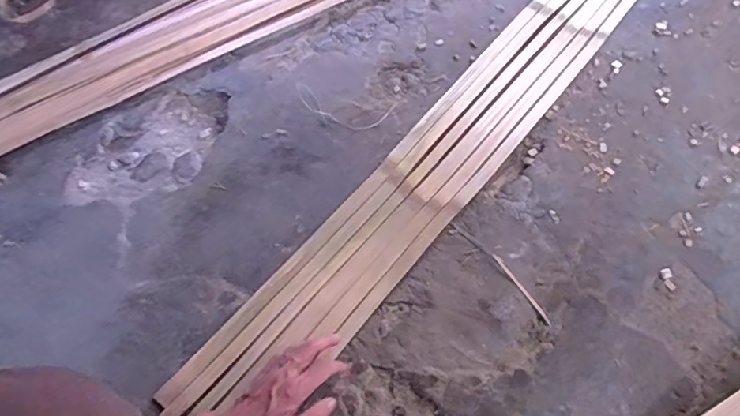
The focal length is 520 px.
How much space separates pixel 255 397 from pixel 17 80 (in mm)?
691

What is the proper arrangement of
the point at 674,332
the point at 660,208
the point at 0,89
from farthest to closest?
1. the point at 0,89
2. the point at 660,208
3. the point at 674,332

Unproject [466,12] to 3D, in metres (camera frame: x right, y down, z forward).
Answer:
(0.175, -0.353, 0.925)

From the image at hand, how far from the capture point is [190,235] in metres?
0.744

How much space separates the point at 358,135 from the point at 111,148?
384 mm

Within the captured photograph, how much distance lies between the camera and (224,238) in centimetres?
73.8

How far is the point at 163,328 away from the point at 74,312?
0.402ft

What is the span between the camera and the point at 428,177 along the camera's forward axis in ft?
2.478

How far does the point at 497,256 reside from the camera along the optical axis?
27.46 inches

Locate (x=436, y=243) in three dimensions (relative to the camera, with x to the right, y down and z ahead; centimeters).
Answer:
(9.3, 5.0, 71.0)

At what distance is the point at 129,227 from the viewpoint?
75.5 centimetres

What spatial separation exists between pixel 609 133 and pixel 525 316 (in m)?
0.329

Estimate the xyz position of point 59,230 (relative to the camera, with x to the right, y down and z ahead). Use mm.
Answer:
(-443, 32, 771)

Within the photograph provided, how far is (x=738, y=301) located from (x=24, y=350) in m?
0.909

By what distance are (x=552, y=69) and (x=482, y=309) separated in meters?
0.435

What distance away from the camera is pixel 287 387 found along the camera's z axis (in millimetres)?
549

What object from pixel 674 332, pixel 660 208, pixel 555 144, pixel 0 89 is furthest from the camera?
pixel 0 89

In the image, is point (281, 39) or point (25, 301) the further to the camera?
point (281, 39)

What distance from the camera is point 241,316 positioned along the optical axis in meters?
0.670

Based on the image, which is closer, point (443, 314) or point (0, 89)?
point (443, 314)

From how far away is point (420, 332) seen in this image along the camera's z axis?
0.655 meters

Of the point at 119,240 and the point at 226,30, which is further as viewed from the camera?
the point at 226,30

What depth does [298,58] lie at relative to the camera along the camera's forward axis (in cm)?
87.8
